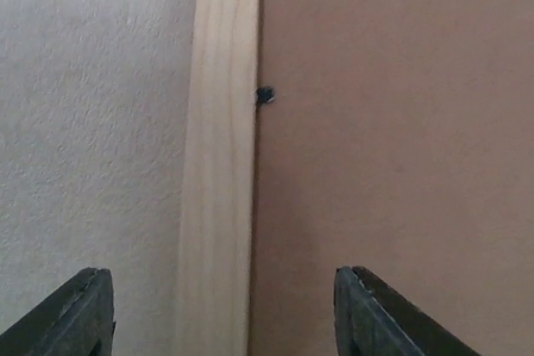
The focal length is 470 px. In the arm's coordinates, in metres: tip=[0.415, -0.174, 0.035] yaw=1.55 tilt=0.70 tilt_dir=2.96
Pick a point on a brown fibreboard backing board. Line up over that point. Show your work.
Brown fibreboard backing board: at (426, 143)
Where the gripper would land: (219, 291)
Offset right in the picture ≈ 0.056 m
Offset up in the picture ≈ 0.035 m
Picture right, in the arm's axes = (cos(yaw), sin(yaw)) = (cos(1.55), sin(1.55)) = (0.021, 1.000)
Picture up, in the arm's axes = (-sin(yaw), cos(yaw)) = (-1.000, 0.021)
Move = offset right * picture right + offset up * picture up = 0.056 * (0.021, 1.000) + 0.035 * (-1.000, 0.021) = (-0.034, 0.057) m
New position = tip + move = (0.415, -0.174) + (-0.034, 0.057) = (0.381, -0.117) m
Distance to move = sqrt((-0.034)^2 + 0.057^2) = 0.066 m
Lined up before moving (within 0.02 m)? 0.066 >= 0.02, so no
